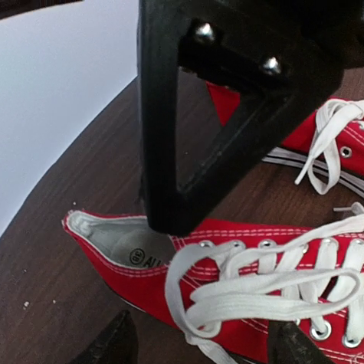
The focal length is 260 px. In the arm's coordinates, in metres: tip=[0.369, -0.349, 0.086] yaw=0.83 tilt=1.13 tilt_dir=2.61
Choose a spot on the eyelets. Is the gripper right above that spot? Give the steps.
Eyelets: at (320, 331)
Spot straight below the gripper: (224, 332)
Gap right in the image ≈ 0.046 m
Gap up in the image ≈ -0.006 m
Image right, in the arm's axes = (cos(yaw), sin(yaw)) = (cos(0.83), sin(0.83)) = (0.675, 0.738)
Image up, in the arm's axes = (-sin(yaw), cos(yaw)) = (-0.738, 0.675)
Move = gap right × image right + gap up × image up = 0.046 × (0.675, 0.738) + (-0.006) × (-0.738, 0.675) = (0.035, 0.030) m
Goal = tip + move = (0.369, -0.349) + (0.035, 0.030) = (0.404, -0.319) m
Distance to move = √(0.035² + 0.030²) = 0.046 m
Lined up (within 0.02 m)? 0.046 ≥ 0.02, so no
